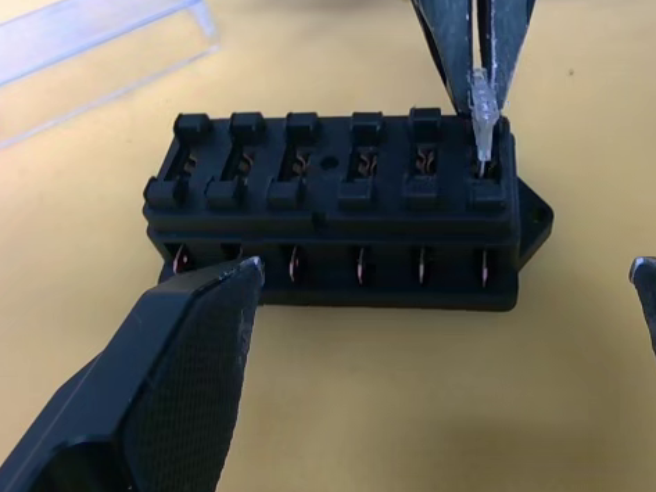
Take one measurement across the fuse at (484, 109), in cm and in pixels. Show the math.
True size: about 2.0 cm
Edge pixels: (481, 69), (489, 160)
Size in pixels = sqrt((489 - 481)^2 + (160 - 69)^2) = 91 px
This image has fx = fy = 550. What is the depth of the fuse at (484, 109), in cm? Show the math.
Depth = focal length * true size / size in pixels = 550 * 2.0 / 91 = 12.1 cm
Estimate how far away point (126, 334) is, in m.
0.07
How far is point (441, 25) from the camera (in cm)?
11.6
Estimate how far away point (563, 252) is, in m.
0.14
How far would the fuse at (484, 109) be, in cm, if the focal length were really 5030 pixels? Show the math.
Depth = focal length * true size / size in pixels = 5030 * 2.0 / 91 = 110.5 cm
